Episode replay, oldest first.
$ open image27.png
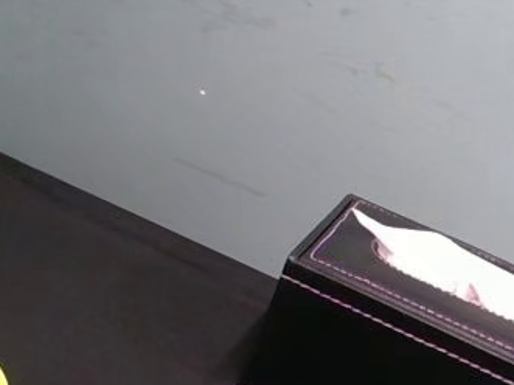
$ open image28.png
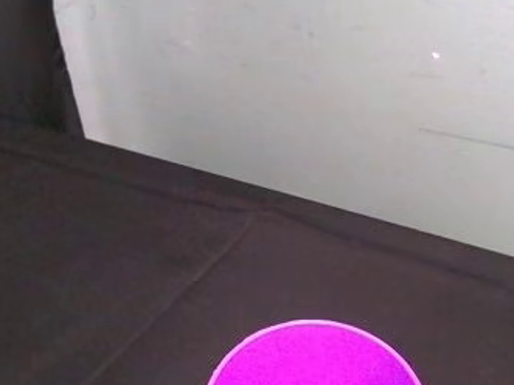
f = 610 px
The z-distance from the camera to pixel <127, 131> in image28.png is 41.1 inches.
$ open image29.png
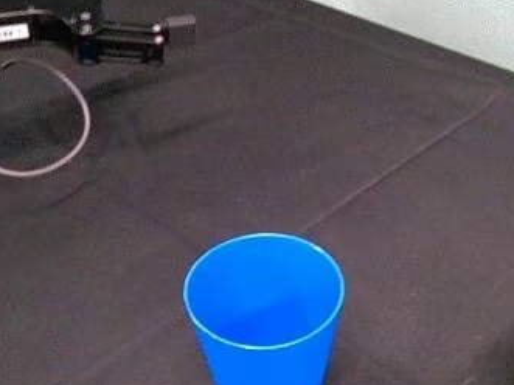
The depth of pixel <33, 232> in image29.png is 16.0 inches.
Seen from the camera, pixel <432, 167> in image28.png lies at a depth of 29.3 inches.
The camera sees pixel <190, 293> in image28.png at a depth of 17.0 inches.
